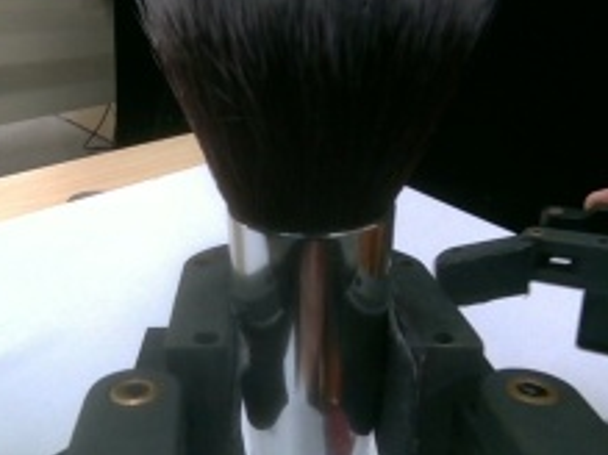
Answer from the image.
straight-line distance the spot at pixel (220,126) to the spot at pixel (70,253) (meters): 0.351
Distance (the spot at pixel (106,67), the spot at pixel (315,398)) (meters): 1.904
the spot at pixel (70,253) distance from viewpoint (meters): 0.390
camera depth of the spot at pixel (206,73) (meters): 0.069
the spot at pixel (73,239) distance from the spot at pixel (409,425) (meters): 0.371
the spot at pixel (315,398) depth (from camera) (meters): 0.086
